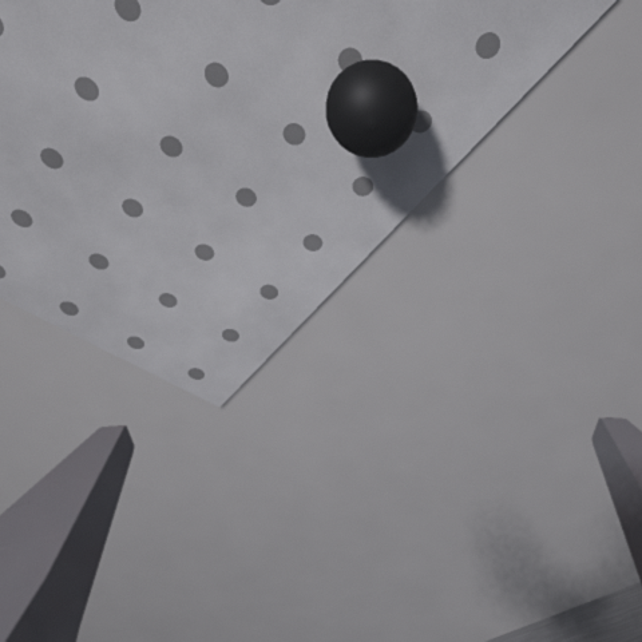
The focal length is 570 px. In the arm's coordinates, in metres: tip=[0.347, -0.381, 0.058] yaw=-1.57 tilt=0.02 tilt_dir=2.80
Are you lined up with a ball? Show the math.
Ball: pixel (371, 109)
Spot straight below the gripper: (358, 133)
Offset right in the image ≈ 0.005 m
Offset up in the image ≈ 0.010 m
Image right, in the arm's axes = (cos(yaw), sin(yaw)) = (cos(-1.57), sin(-1.57)) = (0.001, -1.000)
Image up, in the arm's axes = (-sin(yaw), cos(yaw)) = (1.000, 0.001)
Move = offset right * image right + offset up * image up = 0.005 * (0.001, -1.000) + 0.010 * (1.000, 0.001) = (0.010, -0.005) m
New position = tip + move = (0.347, -0.381) + (0.010, -0.005) = (0.357, -0.386) m
Distance to move = sqrt(0.010^2 + (-0.005)^2) = 0.011 m
Lined up (within 0.02 m)? 0.011 < 0.02, so yes
